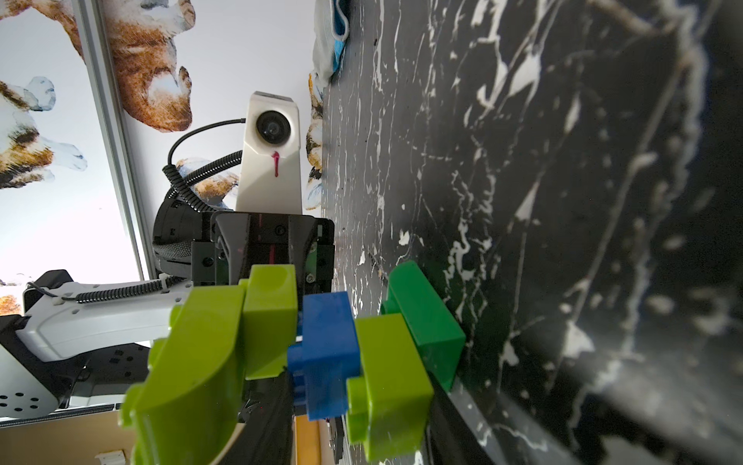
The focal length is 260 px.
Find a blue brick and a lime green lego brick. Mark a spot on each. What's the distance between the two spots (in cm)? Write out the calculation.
Blue brick: pixel (323, 360), depth ≈ 7.8 cm
Lime green lego brick: pixel (390, 394), depth ≈ 6.9 cm
Offset in the image plane ≈ 1.9 cm
Depth offset = 7.8 − 6.9 = 0.9 cm
Straight-line distance = √(offset in the image plane² + depth offset²) = √(1.9² + 0.9²) = 2.1 cm
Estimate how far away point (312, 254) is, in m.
0.19
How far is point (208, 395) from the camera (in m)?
0.07
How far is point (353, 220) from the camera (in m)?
0.24
